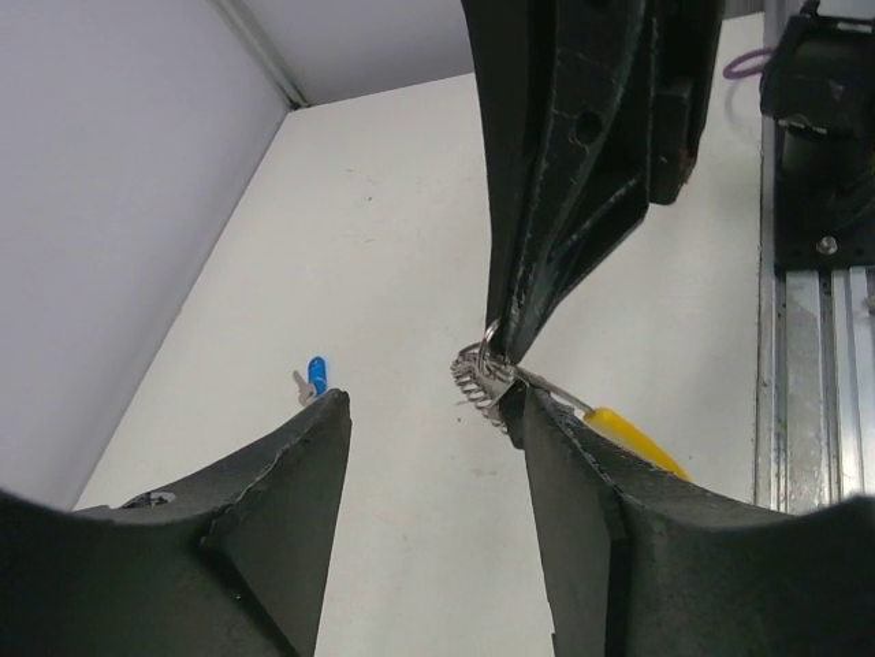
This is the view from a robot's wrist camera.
The jaws are nearer to one of the coil @ (479, 375) and the blue key @ (316, 374), namely the coil.
